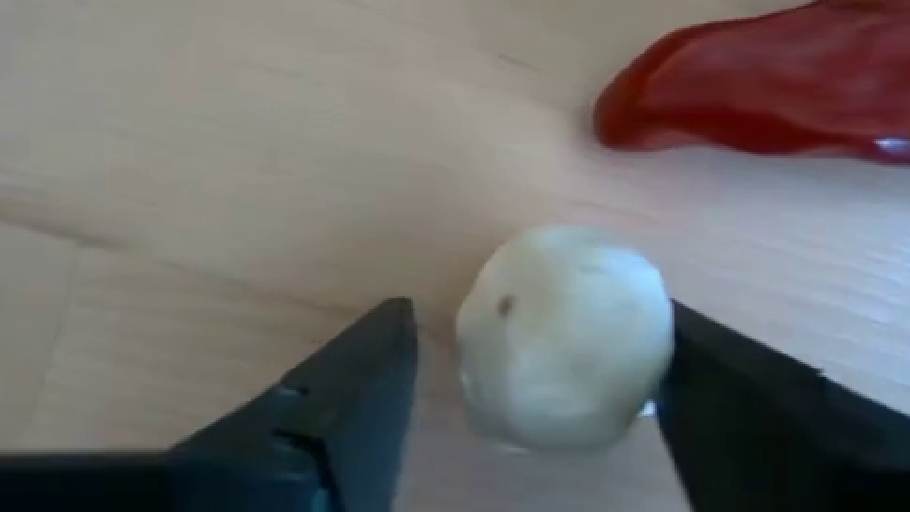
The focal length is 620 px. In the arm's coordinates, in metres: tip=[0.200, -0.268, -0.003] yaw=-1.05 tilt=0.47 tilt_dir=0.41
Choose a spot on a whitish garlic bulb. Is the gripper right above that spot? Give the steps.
Whitish garlic bulb: at (563, 340)
Going straight down, the gripper lands at: (522, 333)
Error right in the picture ≈ 0.001 m
Error up in the picture ≈ 0.000 m
Picture right, in the arm's axes = (cos(yaw), sin(yaw)) = (cos(-1.05), sin(-1.05)) = (0.498, -0.867)
Picture up, in the arm's axes = (-sin(yaw), cos(yaw)) = (0.867, 0.498)
Move = error right × picture right + error up × picture up = 0.001 × (0.498, -0.867) + 0.000 × (0.867, 0.498) = (0.000, -0.001) m
Goal = tip + move = (0.200, -0.268) + (0.000, -0.001) = (0.200, -0.269) m
Distance to move = √(0.000² + (-0.001)²) = 0.001 m
Lined up (within 0.02 m)? 0.001 < 0.02, so yes
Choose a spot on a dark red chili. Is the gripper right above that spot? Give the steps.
Dark red chili: at (841, 72)
Going straight down, the gripper lands at: (522, 333)
Error right in the picture ≈ 0.049 m
Error up in the picture ≈ 0.042 m
Picture right, in the arm's axes = (cos(yaw), sin(yaw)) = (cos(-1.05), sin(-1.05)) = (0.498, -0.867)
Picture up, in the arm's axes = (-sin(yaw), cos(yaw)) = (0.867, 0.498)
Move = error right × picture right + error up × picture up = 0.049 × (0.498, -0.867) + 0.042 × (0.867, 0.498) = (0.061, -0.022) m
Goal = tip + move = (0.200, -0.268) + (0.061, -0.022) = (0.261, -0.290) m
Distance to move = √(0.061² + (-0.022)²) = 0.065 m
Lined up (within 0.02 m)? 0.065 ≥ 0.02, so no
